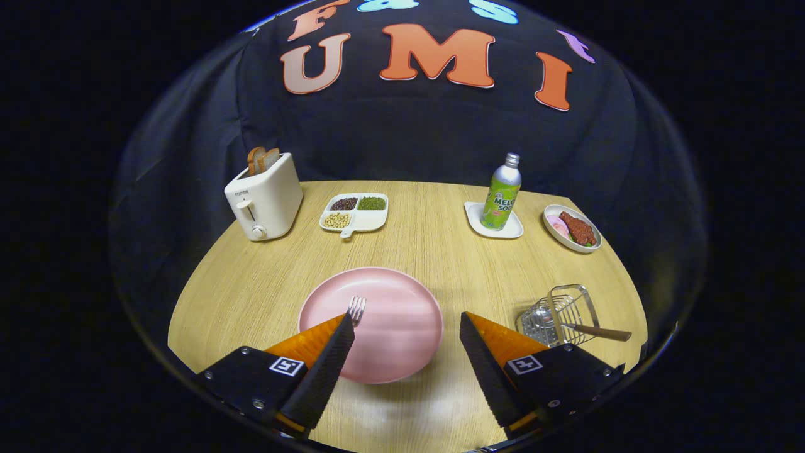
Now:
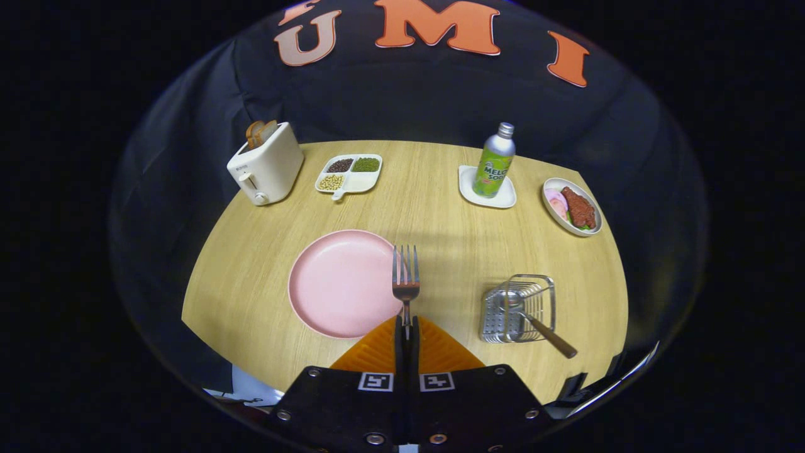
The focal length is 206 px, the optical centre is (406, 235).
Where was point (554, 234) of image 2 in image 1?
[562, 255]
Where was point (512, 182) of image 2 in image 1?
[516, 213]
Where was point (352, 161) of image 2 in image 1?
[356, 200]
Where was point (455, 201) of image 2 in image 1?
[466, 235]
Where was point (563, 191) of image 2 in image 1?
[561, 216]
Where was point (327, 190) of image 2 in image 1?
[333, 228]
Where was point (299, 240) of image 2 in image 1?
[305, 279]
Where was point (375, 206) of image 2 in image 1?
[387, 244]
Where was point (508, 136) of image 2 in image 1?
[515, 165]
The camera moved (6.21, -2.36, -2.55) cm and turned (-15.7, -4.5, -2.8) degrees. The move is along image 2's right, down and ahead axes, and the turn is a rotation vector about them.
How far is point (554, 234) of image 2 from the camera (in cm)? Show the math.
Same point in image 1: (562, 255)
Lens distortion: too large to triangulate
Depth by eye ~ 37.5 cm
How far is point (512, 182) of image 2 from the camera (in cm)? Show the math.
Same point in image 1: (516, 213)
Lens distortion: too large to triangulate
Depth by eye ~ 47.5 cm
